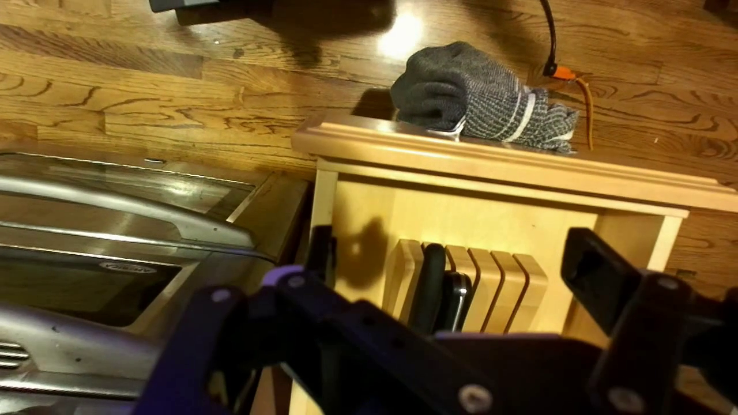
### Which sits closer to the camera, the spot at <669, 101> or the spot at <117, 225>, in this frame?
spot at <117, 225>

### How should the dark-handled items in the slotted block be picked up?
Grip one by its handle and draw it straight out of its slot slowly, since it may have a sharp blade.

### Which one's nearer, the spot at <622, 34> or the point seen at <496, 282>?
point seen at <496, 282>

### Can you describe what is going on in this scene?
A camera looks down past dark gripper parts into an open wooden drawer that holds a slotted wooden block with dark-handled items in it. A bundled grey cloth lies by the drawer's front edge, and a metallic appliance with a curved handle is to the left. The floor is wooden, and an orange and black cord runs across it.

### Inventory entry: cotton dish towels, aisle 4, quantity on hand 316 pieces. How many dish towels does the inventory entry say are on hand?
316 pieces

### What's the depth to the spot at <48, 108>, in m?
1.083

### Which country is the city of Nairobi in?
Nairobi is in Kenya.

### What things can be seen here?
There is an open drawer, a slotted wooden block with dark handles in it, a grey cloth, a cord, a silver appliance and a wooden floor.

